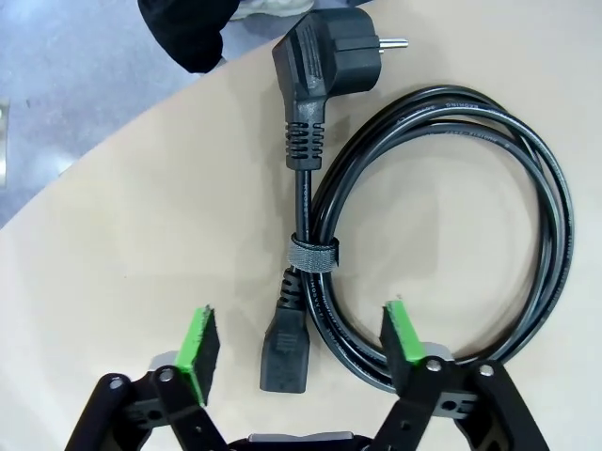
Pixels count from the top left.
Prompt: Report the point-to-point distance between pixel (570, 229) and pixel (147, 427). (Unit: cm)
Response: approximately 22.1 cm

Prompt: how far is pixel (594, 211) from pixel (396, 435) in real life
(Unit: cm)
Response: approximately 19.0 cm

Prompt: Find the depth of pixel (281, 48). (Unit: cm)
Response: approximately 11.4 cm

